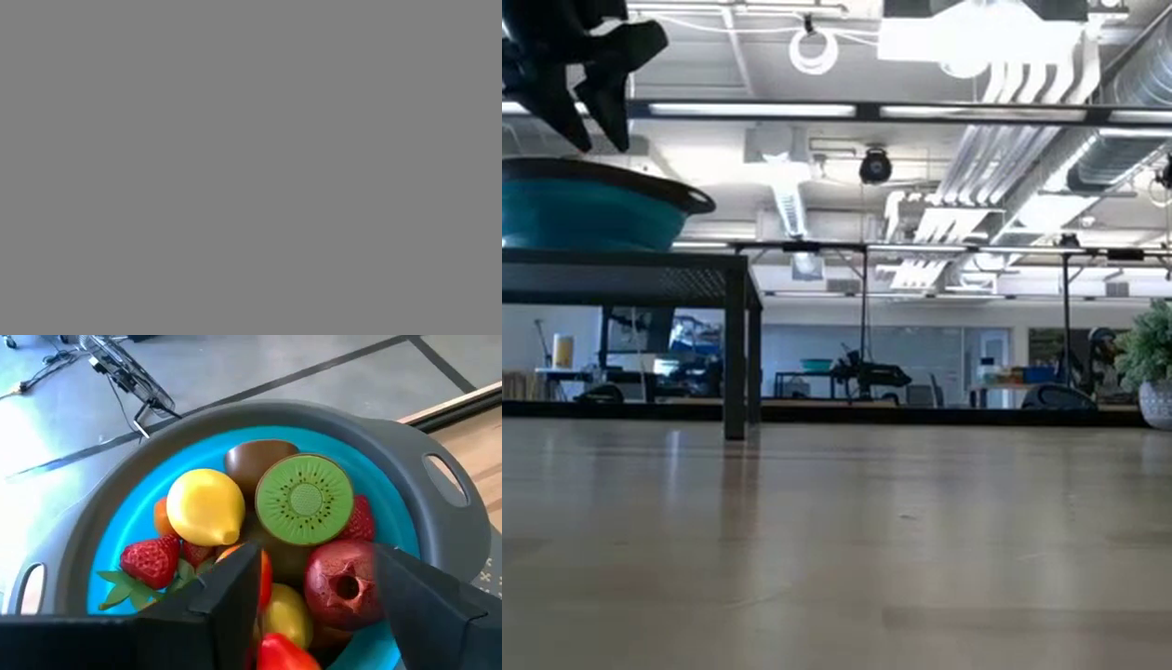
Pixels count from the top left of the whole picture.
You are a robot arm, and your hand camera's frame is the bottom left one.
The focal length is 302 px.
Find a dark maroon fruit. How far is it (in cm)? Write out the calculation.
Pixel: (344, 585)
Edges: (334, 542), (349, 629)
Span in pixels = √((349 − 334)² + (629 − 542)²) = 88 px
Real span ≈ 4.2 cm
Distance = focal length × real span / span in pixels = 302 × 4.2 / 88 = 14.4 cm
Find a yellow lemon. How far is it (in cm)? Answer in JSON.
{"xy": [205, 507], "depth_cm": 15.6}
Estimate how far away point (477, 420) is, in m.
0.45
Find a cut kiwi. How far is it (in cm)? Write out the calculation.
Pixel: (305, 497)
Edges: (255, 499), (352, 499)
Span in pixels = 352 − 255 = 97 px
Real span ≈ 5.1 cm
Distance = focal length × real span / span in pixels = 302 × 5.1 / 97 = 15.9 cm
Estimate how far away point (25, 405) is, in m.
2.10
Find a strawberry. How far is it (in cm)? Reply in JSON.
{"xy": [152, 561], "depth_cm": 16.4}
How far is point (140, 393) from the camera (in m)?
1.49
